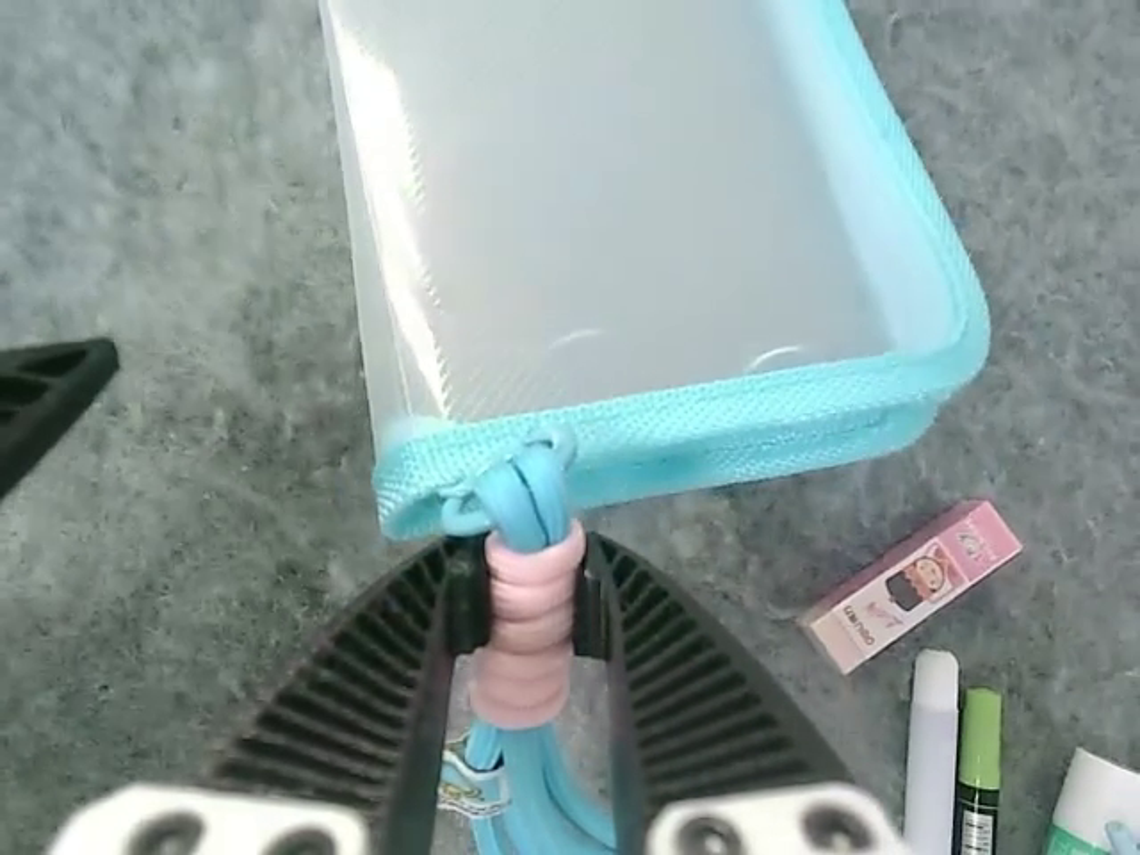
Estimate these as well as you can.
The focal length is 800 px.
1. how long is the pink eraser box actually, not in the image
60mm
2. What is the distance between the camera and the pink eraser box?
216mm
